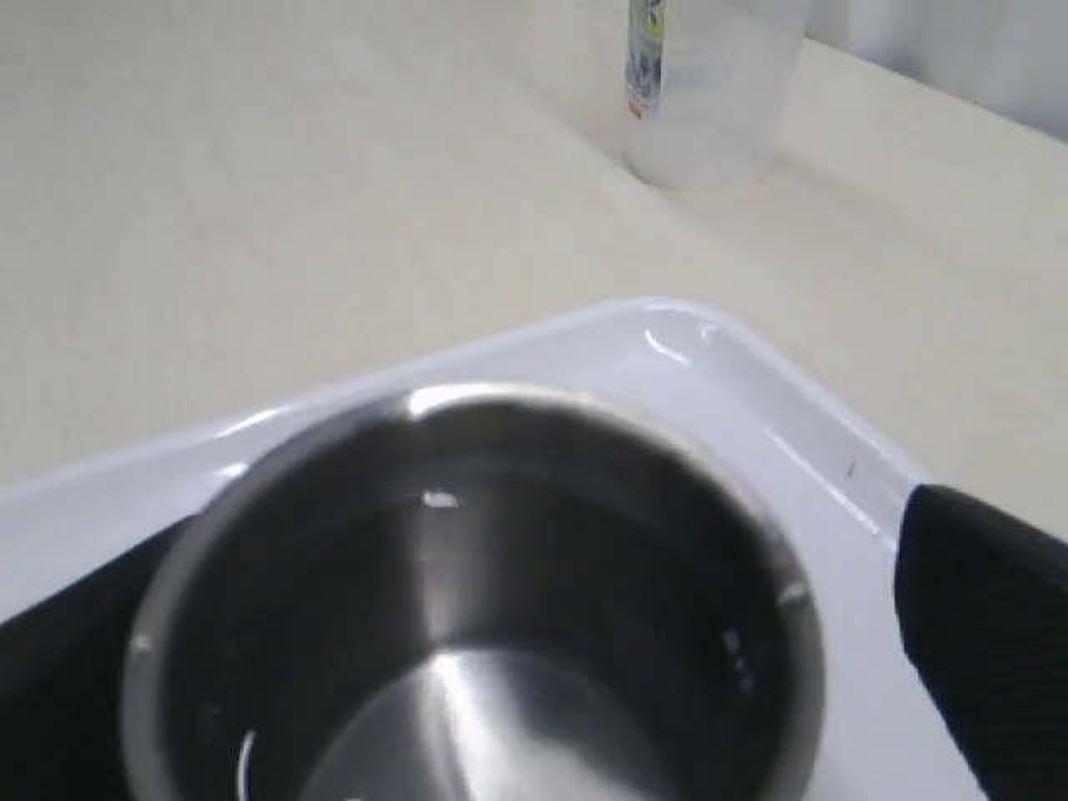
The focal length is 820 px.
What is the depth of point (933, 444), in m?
0.23
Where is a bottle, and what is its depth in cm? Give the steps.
Pixel: (710, 62)
Opposite edges: (628, 93), (786, 93)
Apparent span = 786 − 628 = 158 px
Real span ≈ 6.9 cm
Depth = focal length × real span / apparent span = 820 × 6.9 / 158 = 35.8 cm
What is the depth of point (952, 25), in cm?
46.6
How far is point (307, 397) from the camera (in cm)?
23.7
